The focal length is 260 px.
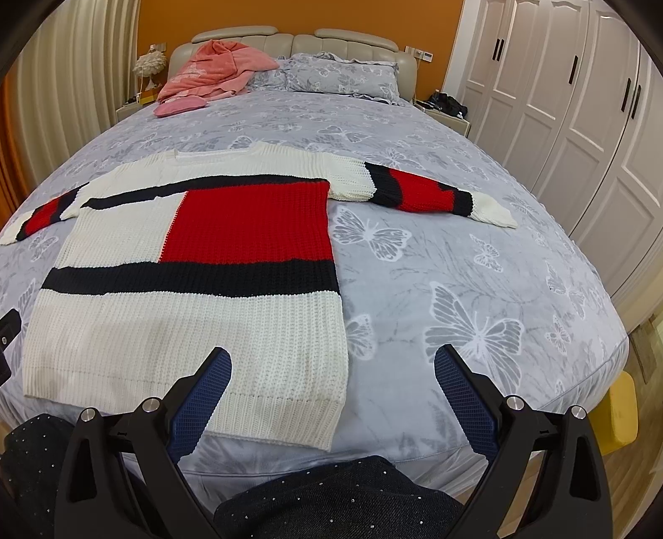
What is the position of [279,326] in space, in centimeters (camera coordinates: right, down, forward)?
(-4.6, 5.0, 22.3)

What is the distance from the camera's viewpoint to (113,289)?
21.9cm

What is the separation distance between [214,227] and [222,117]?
677 millimetres

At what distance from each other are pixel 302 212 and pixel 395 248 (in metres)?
0.131

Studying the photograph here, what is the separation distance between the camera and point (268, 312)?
0.232m

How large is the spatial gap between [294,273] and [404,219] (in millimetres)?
207

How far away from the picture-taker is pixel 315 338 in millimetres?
214

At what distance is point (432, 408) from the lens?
0.192m

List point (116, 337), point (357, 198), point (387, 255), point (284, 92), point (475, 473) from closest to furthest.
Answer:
1. point (475, 473)
2. point (116, 337)
3. point (387, 255)
4. point (357, 198)
5. point (284, 92)

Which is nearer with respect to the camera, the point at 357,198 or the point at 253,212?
the point at 253,212

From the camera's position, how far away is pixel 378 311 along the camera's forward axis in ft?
0.849

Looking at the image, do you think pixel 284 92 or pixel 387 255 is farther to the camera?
pixel 284 92

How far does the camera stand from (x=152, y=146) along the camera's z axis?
0.534 meters

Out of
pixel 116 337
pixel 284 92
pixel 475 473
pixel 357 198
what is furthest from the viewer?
pixel 284 92

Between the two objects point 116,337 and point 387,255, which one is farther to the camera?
point 387,255

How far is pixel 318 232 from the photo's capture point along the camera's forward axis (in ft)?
1.029

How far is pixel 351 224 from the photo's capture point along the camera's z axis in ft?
1.167

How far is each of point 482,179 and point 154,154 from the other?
868mm

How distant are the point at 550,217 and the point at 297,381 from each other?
83.0 centimetres

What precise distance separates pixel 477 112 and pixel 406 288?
7.079 ft

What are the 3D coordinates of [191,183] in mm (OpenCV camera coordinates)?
(-239, -149, 381)

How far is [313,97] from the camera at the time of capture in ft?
3.597

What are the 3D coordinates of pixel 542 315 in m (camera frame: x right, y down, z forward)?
(0.309, 0.064, 0.286)
